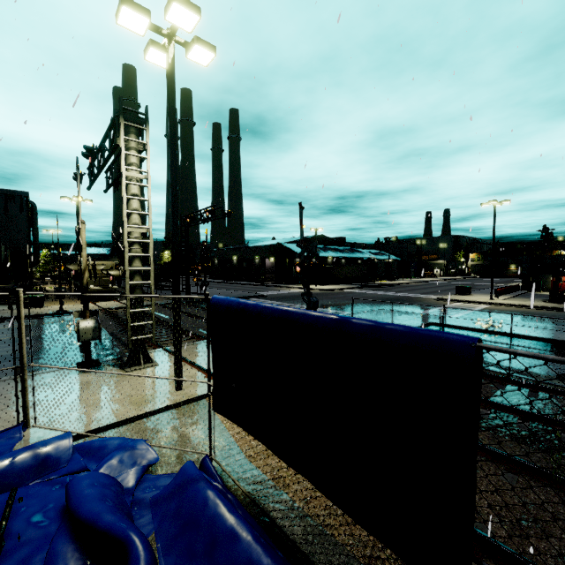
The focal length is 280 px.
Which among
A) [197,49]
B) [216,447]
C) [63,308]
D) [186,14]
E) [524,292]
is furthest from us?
[524,292]

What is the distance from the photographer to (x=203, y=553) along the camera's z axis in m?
3.46

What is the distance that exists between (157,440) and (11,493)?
7.54ft

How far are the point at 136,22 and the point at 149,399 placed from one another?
969 cm

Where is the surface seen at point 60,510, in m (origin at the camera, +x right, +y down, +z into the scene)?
(-3.24, 3.33, 4.12)

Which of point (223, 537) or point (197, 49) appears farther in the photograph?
point (197, 49)

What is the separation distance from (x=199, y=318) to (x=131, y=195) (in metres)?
11.6

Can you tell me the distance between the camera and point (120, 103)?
356 inches

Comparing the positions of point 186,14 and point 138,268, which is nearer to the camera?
point 186,14

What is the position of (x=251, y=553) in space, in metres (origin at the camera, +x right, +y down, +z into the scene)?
(-0.37, 3.19, 3.32)

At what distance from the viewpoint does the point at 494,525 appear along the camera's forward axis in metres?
3.87

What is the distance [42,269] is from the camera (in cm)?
7719

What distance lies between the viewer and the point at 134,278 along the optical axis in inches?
388

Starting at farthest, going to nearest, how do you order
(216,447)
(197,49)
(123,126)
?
(123,126), (197,49), (216,447)

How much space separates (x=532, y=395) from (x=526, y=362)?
5287 mm

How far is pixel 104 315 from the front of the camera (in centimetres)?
2144

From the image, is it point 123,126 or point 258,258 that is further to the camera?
point 258,258

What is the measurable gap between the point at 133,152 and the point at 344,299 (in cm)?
2623

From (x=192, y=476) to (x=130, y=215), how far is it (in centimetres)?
844

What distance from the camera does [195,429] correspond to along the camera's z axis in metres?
6.46

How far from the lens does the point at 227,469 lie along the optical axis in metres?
5.19

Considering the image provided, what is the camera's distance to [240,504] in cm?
417

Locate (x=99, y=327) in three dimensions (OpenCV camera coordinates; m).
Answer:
(-6.58, 1.60, 10.14)
